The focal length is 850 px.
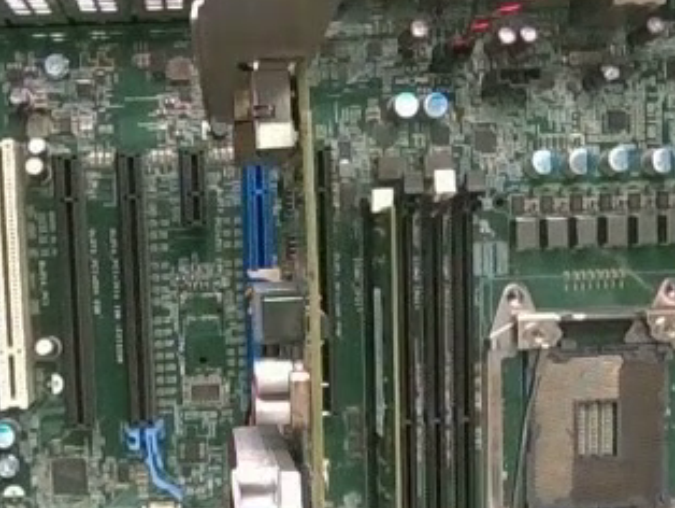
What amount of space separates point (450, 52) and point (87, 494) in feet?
0.612

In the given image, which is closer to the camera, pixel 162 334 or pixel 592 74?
pixel 162 334

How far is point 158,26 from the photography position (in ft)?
0.907

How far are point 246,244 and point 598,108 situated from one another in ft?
0.421

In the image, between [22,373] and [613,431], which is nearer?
[22,373]

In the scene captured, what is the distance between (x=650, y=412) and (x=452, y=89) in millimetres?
131

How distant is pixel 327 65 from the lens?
0.942 ft

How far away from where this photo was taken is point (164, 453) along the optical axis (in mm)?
278

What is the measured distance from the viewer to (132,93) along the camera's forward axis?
0.903 feet

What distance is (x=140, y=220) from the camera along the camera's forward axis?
272mm

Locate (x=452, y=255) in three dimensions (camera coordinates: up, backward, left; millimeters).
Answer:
(-1, -293, -38)

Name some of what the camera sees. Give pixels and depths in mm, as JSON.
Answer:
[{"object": "empty CPU socket", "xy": [592, 427], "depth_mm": 304}]

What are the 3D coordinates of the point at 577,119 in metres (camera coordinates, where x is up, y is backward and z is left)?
(0.045, -0.302, -0.080)

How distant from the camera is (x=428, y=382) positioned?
0.291 m

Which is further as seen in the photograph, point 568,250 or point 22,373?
point 568,250

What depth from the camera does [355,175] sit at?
0.288m

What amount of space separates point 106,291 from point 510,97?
0.150 m

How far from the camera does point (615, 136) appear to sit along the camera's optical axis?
304 mm
